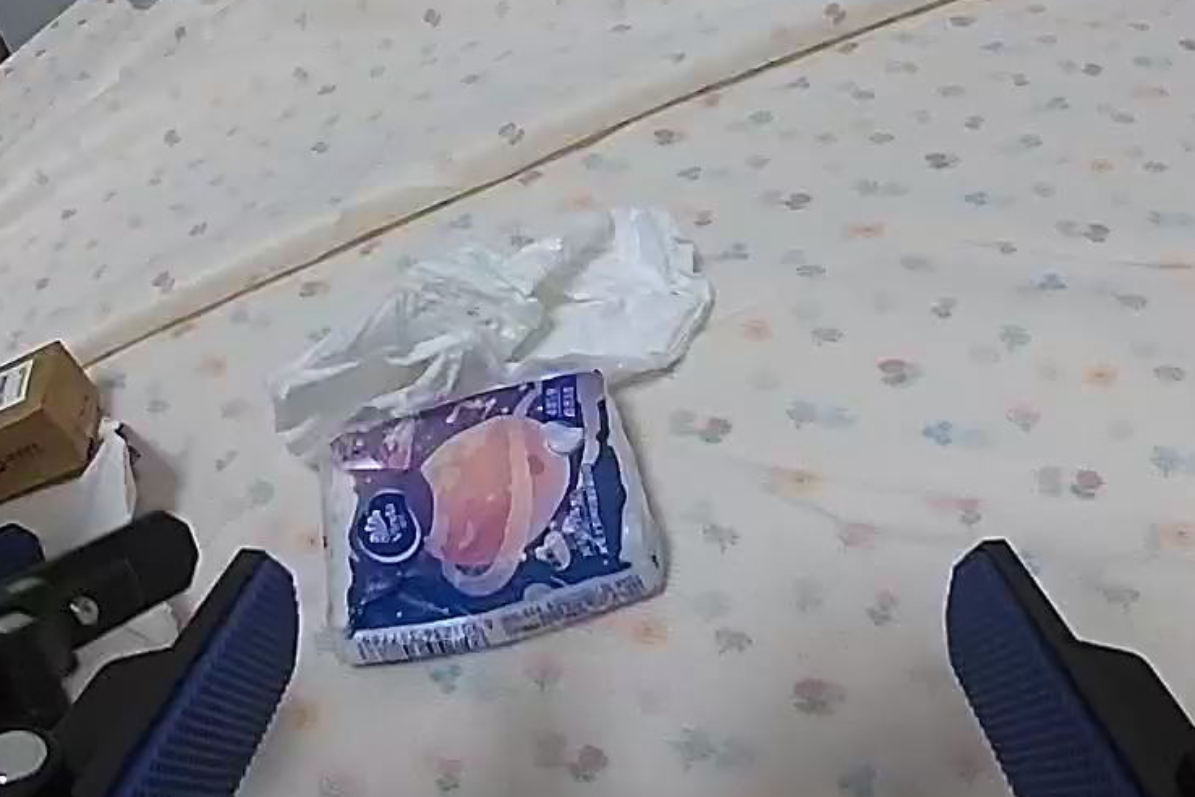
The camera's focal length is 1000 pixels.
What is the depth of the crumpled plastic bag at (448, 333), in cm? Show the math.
Real size ≈ 11.5 cm
Edge pixels: (275, 378), (697, 269)
Apparent size = √((697 − 275)² + (378 − 269)²) = 436 px
Distance from the camera = focal length × real size ÷ apparent size = 1000 × 11.5 ÷ 436 = 26.4 cm
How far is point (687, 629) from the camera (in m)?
0.199
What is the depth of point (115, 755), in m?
0.072
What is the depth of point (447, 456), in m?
0.218
